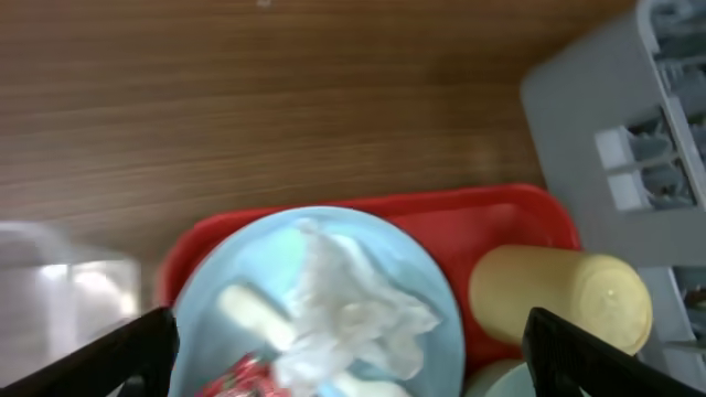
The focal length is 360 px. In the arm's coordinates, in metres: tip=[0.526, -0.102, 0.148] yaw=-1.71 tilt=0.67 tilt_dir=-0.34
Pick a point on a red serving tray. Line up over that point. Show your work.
Red serving tray: pixel (519, 210)
Where the gripper would land: (316, 291)
Error right in the picture ≈ 0.159 m
Error up in the picture ≈ 0.064 m
Picture right, in the arm's axes = (cos(yaw), sin(yaw)) = (cos(-1.71), sin(-1.71)) = (-0.139, -0.990)
Picture up, in the arm's axes = (-sin(yaw), cos(yaw)) = (0.990, -0.139)
Move = error right × picture right + error up × picture up = 0.159 × (-0.139, -0.990) + 0.064 × (0.990, -0.139) = (0.041, -0.166) m
Goal = tip + move = (0.526, -0.102) + (0.041, -0.166) = (0.567, -0.268) m
Length of the move = √(0.041² + (-0.166)²) = 0.171 m
Lined up to begin with (within 0.02 m)? 0.171 ≥ 0.02, so no
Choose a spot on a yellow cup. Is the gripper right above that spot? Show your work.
Yellow cup: pixel (557, 298)
Where the gripper would land: (316, 291)
Error right in the picture ≈ 0.129 m
Error up in the picture ≈ 0.001 m
Picture right, in the arm's axes = (cos(yaw), sin(yaw)) = (cos(-1.71), sin(-1.71)) = (-0.139, -0.990)
Picture up, in the arm's axes = (-sin(yaw), cos(yaw)) = (0.990, -0.139)
Move = error right × picture right + error up × picture up = 0.129 × (-0.139, -0.990) + 0.001 × (0.990, -0.139) = (-0.017, -0.128) m
Goal = tip + move = (0.526, -0.102) + (-0.017, -0.128) = (0.509, -0.230) m
Length of the move = √((-0.017)² + (-0.128)²) = 0.129 m
Lined up (within 0.02 m)? 0.129 ≥ 0.02, so no
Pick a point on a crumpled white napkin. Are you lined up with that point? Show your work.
Crumpled white napkin: pixel (355, 314)
Where the gripper would land: (316, 291)
Error right in the picture ≈ 0.028 m
Error up in the picture ≈ -0.015 m
Picture right, in the arm's axes = (cos(yaw), sin(yaw)) = (cos(-1.71), sin(-1.71)) = (-0.139, -0.990)
Picture up, in the arm's axes = (-sin(yaw), cos(yaw)) = (0.990, -0.139)
Move = error right × picture right + error up × picture up = 0.028 × (-0.139, -0.990) + (-0.015) × (0.990, -0.139) = (-0.019, -0.026) m
Goal = tip + move = (0.526, -0.102) + (-0.019, -0.026) = (0.507, -0.128) m
Length of the move = √((-0.019)² + (-0.026)²) = 0.032 m
Lined up (within 0.02 m)? 0.032 ≥ 0.02, so no
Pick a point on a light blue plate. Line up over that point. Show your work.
Light blue plate: pixel (211, 298)
Where the gripper would land: (316, 291)
Error right in the picture ≈ -0.066 m
Error up in the picture ≈ -0.004 m
Picture right, in the arm's axes = (cos(yaw), sin(yaw)) = (cos(-1.71), sin(-1.71)) = (-0.139, -0.990)
Picture up, in the arm's axes = (-sin(yaw), cos(yaw)) = (0.990, -0.139)
Move = error right × picture right + error up × picture up = -0.066 × (-0.139, -0.990) + (-0.004) × (0.990, -0.139) = (0.005, 0.066) m
Goal = tip + move = (0.526, -0.102) + (0.005, 0.066) = (0.531, -0.036) m
Length of the move = √(0.005² + 0.066²) = 0.066 m
Lined up to begin with (within 0.02 m)? 0.066 ≥ 0.02, so no
